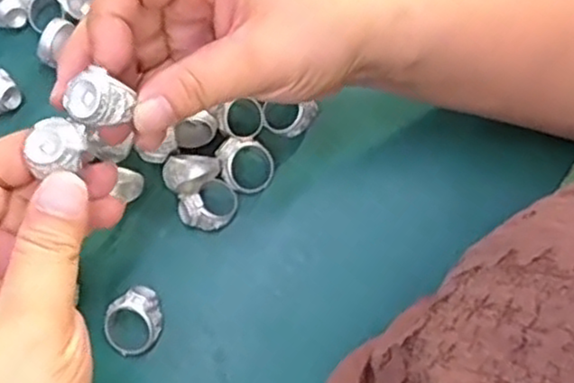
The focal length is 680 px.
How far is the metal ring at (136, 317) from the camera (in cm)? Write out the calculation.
Edges: (135, 286), (135, 358)
Actual span ≈ 3.2 cm
Span in pixels = 358 − 286 = 72 px
Depth = focal length × actual span / span in pixels = 680 × 3.2 / 72 = 30.2 cm
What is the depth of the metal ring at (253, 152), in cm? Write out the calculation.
Edges: (217, 159), (274, 160)
Actual span ≈ 2.8 cm
Span in pixels = √((274 − 217)² + (160 − 159)²) = 57 px
Depth = focal length × actual span / span in pixels = 680 × 2.8 / 57 = 33.4 cm
